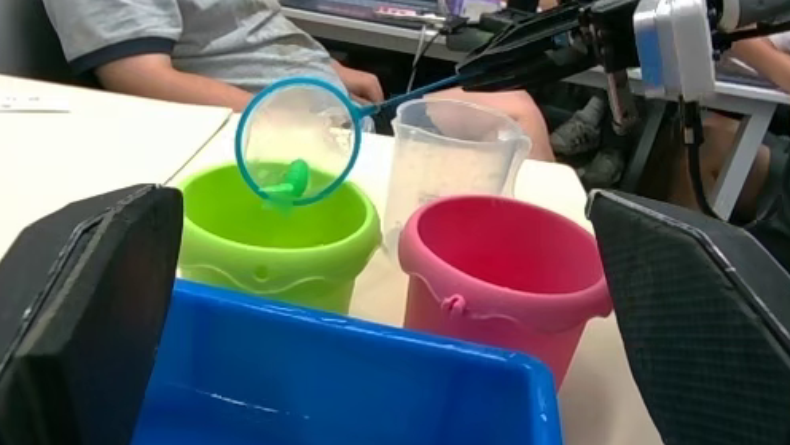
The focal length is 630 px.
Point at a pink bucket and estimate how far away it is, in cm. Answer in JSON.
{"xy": [467, 295], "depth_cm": 29.4}
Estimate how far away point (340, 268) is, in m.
0.309
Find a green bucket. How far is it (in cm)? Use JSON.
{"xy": [298, 255], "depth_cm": 30.2}
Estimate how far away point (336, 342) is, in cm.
28.0
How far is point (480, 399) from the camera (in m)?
0.271
